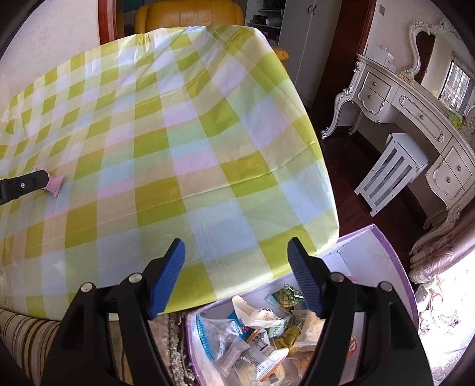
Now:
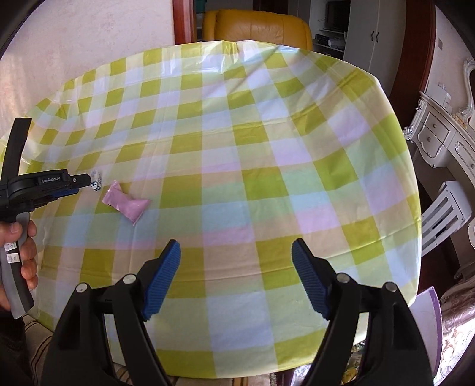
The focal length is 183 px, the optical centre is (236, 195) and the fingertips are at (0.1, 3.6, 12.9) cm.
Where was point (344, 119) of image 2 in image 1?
[226, 73]
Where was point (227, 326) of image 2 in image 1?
[110, 262]
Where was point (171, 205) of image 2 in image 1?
[80, 176]
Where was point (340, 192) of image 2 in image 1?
[221, 135]
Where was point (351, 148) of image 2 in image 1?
[232, 95]
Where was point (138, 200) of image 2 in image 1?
[58, 177]
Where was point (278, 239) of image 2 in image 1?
[153, 183]
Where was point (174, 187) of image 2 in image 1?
[84, 162]
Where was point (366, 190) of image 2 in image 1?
[248, 128]
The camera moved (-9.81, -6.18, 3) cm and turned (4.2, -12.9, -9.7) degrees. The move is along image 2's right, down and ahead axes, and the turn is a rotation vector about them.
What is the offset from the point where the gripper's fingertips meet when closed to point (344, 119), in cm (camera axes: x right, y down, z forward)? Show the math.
Match in image 1: (226, 73)
Lens distortion: too large to triangulate
Depth by eye ≈ 24.0 cm
Right of the camera ≈ 17.4 cm
Down from the camera ≈ -12.2 cm
From the fingertips = (right, down, depth) - fingertips = (17.4, -12.2, 24.0) - (0.1, 3.6, 12.9) = (17.3, -15.8, 11.1) cm
Between the fingers? no
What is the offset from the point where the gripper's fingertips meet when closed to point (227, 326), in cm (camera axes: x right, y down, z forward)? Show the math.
Match in image 1: (110, 262)
Lens distortion: too large to triangulate
Depth by eye ≈ 14.1 cm
Right of the camera ≈ -0.9 cm
Down from the camera ≈ 12.3 cm
From the fingertips = (right, down, depth) - fingertips = (-0.9, 12.3, 14.1) - (0.1, 3.6, 12.9) = (-1.0, 8.7, 1.2) cm
Between the fingers? no
